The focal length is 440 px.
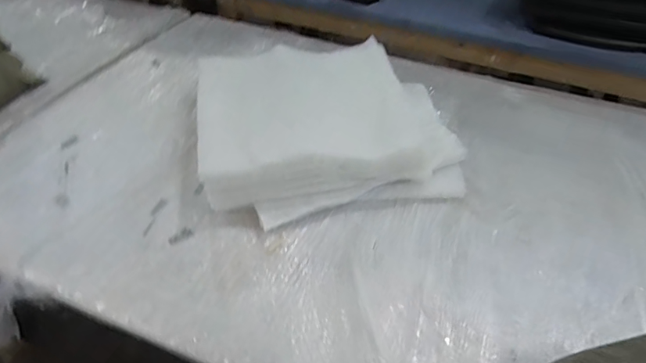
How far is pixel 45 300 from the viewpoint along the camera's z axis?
2.782ft

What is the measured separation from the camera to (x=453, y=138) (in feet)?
3.605

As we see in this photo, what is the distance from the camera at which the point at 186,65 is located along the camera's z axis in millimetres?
1443

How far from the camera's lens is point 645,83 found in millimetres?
1291

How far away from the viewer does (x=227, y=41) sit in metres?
1.560

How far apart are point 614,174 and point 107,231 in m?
1.194

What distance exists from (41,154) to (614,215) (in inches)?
54.16

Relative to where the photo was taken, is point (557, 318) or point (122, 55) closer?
point (557, 318)

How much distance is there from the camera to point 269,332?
785 millimetres

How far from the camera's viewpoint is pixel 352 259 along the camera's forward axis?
0.891m

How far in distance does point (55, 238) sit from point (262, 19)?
3.792ft

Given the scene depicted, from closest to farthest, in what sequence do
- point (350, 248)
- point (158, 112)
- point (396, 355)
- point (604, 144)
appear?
point (396, 355) → point (350, 248) → point (604, 144) → point (158, 112)

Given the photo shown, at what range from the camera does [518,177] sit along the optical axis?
106.4 centimetres

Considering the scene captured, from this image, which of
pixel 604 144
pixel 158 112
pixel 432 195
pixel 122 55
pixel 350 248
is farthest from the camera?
pixel 122 55

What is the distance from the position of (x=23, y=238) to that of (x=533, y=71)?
148.9 cm

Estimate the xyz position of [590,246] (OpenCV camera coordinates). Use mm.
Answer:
(573, 138, 935)

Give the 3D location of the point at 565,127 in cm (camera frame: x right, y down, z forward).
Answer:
(67.2, -14.8, 120.9)

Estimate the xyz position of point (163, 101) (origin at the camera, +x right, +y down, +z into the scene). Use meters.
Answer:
(-0.473, -0.238, 1.299)

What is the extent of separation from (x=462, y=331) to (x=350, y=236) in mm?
282

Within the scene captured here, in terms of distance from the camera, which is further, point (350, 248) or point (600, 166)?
point (600, 166)

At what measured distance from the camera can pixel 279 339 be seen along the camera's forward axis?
77.9 centimetres

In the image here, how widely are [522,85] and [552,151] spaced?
0.361 meters

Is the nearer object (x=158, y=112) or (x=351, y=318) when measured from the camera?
(x=351, y=318)
